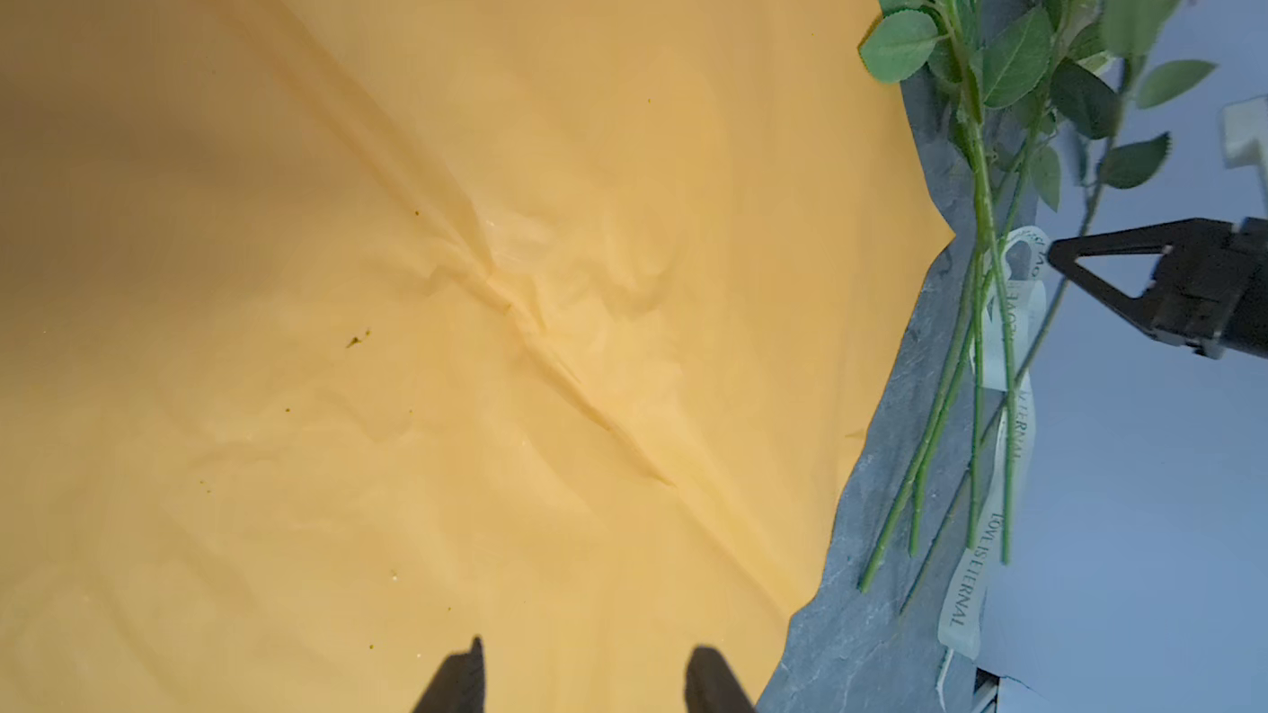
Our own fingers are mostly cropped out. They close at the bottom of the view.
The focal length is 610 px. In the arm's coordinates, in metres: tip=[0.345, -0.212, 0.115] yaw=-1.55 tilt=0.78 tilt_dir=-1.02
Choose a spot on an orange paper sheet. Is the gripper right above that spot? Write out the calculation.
Orange paper sheet: pixel (323, 234)
Where the gripper would land: (330, 512)
Error right in the image: about 0.000 m
Error up in the image: about 0.071 m
Image right, in the arm's axes = (cos(yaw), sin(yaw)) = (cos(-1.55), sin(-1.55)) = (0.021, -1.000)
Image up, in the arm's axes = (-sin(yaw), cos(yaw)) = (1.000, 0.021)
Move = error right * image right + error up * image up = 0.000 * (0.021, -1.000) + 0.071 * (1.000, 0.021) = (0.071, 0.001) m
Goal = tip + move = (0.345, -0.212) + (0.071, 0.001) = (0.416, -0.211) m
Distance to move = sqrt(0.071^2 + 0.001^2) = 0.071 m
Lined up (within 0.02 m)? 0.071 >= 0.02, so no
